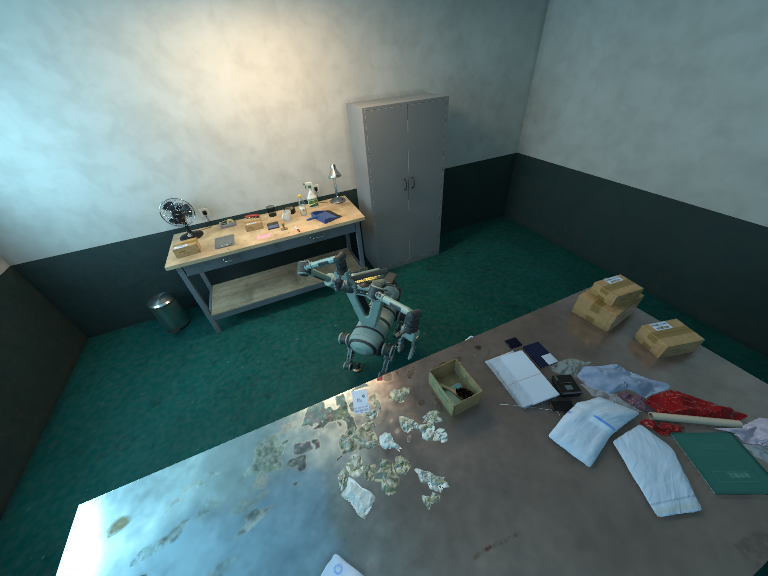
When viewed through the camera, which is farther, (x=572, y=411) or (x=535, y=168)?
(x=535, y=168)

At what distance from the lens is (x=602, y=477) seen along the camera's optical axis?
1.154 metres

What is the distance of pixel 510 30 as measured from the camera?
3095 millimetres

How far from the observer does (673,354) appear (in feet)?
5.074

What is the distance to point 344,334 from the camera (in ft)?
7.554

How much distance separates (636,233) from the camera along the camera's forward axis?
300.1 centimetres

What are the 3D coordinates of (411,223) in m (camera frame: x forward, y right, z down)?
(3.434, 0.327, -0.767)

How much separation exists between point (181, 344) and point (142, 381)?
44.0 cm

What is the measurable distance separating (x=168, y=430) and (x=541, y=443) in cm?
260.4

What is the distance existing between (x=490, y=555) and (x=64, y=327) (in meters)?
4.001

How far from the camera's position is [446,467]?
121.8 cm

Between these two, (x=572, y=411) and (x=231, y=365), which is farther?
(x=231, y=365)

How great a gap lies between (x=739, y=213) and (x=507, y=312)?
1899 millimetres

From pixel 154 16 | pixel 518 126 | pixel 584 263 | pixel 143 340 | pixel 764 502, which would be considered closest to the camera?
pixel 764 502

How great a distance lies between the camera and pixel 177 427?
2266 millimetres

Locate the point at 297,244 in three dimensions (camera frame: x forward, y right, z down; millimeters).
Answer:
(2837, -850, -427)

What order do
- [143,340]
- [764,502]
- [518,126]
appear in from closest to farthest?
[764,502] → [143,340] → [518,126]

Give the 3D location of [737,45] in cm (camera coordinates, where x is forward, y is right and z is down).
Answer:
(206.1, 252.3, -173.1)

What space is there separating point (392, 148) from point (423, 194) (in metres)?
0.651

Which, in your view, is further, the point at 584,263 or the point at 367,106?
the point at 584,263

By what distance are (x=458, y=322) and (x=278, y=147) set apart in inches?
97.86

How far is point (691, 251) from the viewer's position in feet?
8.660

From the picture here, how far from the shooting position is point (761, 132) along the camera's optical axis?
81.95 inches
